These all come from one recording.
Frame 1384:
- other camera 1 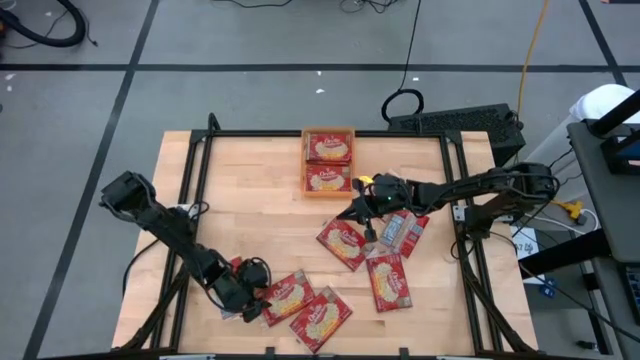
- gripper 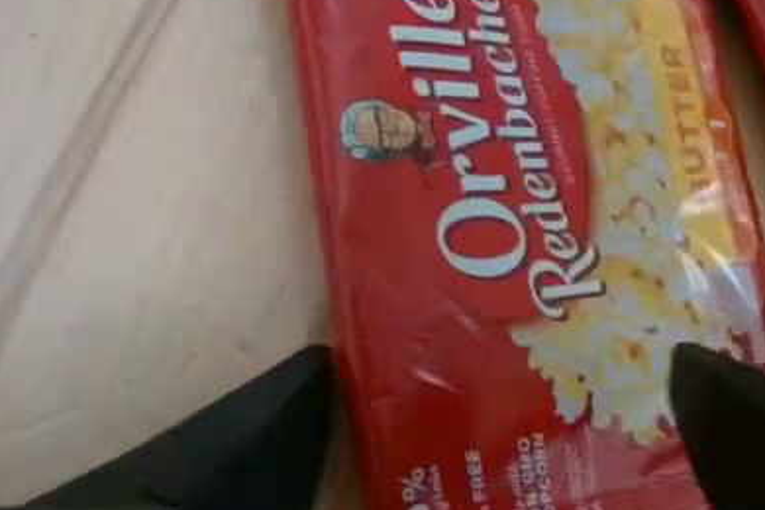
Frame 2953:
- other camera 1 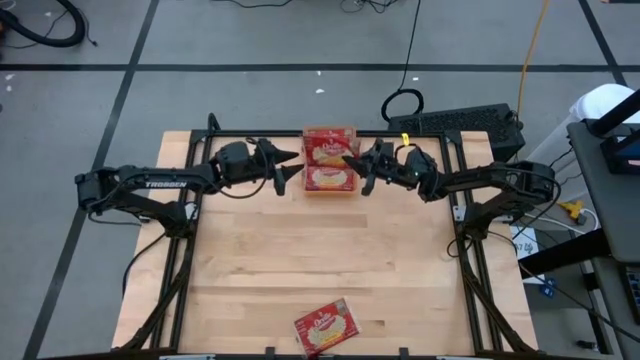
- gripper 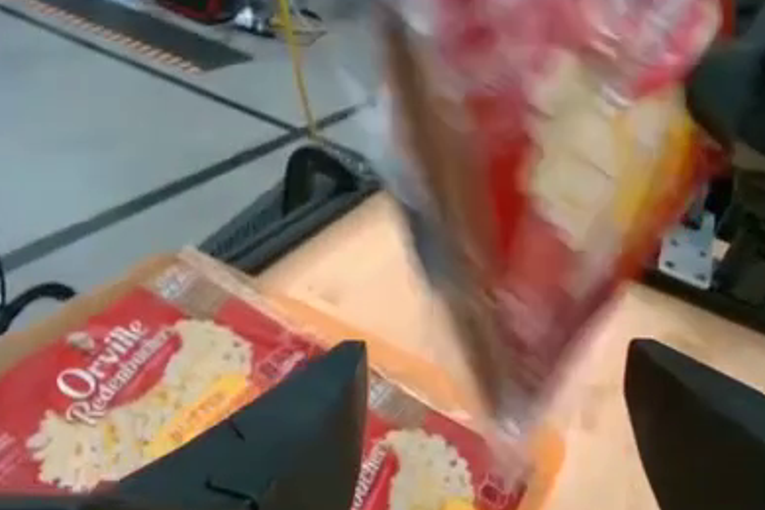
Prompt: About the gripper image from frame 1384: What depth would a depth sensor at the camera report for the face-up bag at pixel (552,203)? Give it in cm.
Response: around 10.9 centimeters

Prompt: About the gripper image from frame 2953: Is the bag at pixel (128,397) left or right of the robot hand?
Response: left

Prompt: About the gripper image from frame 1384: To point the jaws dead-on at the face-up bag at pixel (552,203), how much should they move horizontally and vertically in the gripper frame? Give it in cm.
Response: right 0.9 centimeters; up 2.8 centimeters

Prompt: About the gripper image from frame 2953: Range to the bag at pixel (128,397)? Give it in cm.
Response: around 27.4 centimeters

